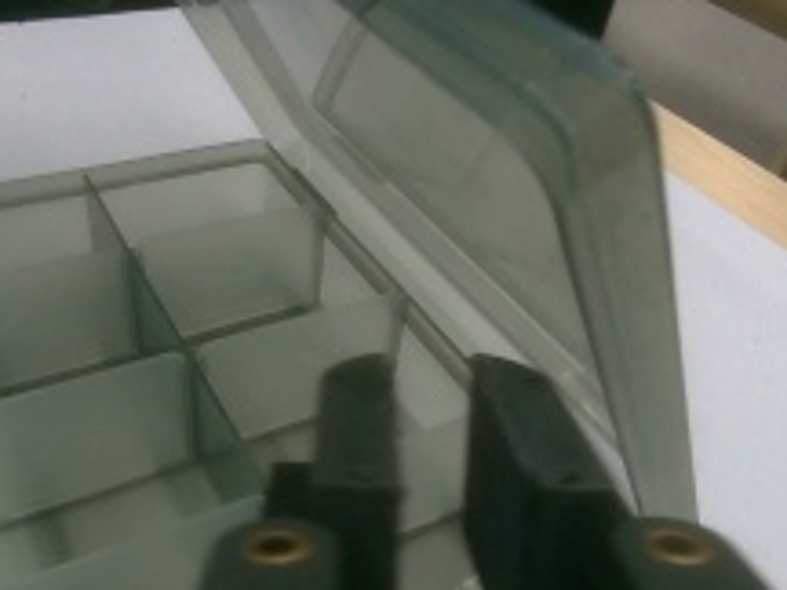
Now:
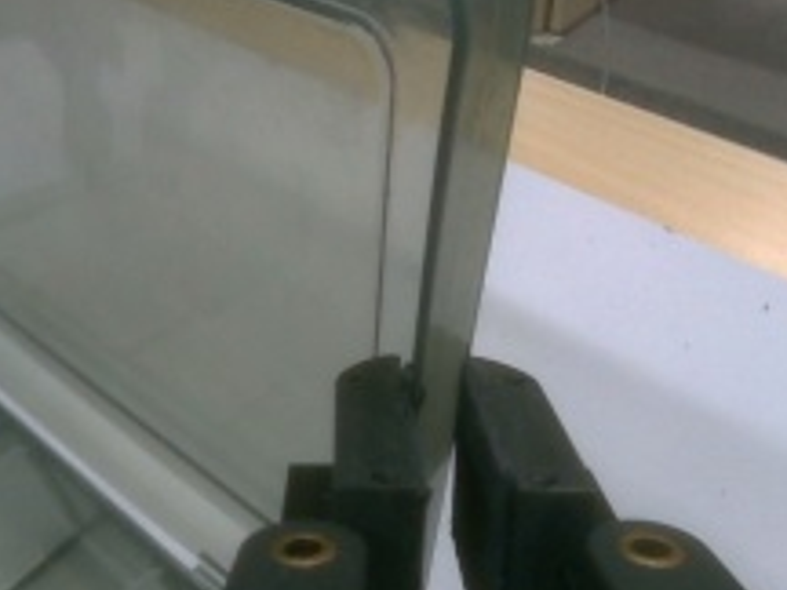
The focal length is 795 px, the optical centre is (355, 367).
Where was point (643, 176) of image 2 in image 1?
out of view
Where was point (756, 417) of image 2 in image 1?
out of view
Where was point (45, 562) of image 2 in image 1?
hidden
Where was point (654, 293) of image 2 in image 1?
out of view
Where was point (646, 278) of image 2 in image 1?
out of view
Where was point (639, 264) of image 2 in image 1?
out of view
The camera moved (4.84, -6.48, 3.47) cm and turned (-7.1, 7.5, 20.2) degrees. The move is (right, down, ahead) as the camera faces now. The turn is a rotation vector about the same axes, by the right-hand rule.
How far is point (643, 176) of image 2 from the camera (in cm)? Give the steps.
Match in image 1: out of view, so can't triangulate
Estimated depth ~ 34.3 cm
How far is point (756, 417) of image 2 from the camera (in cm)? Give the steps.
Match in image 1: out of view, so can't triangulate
Estimated depth ~ 23.5 cm
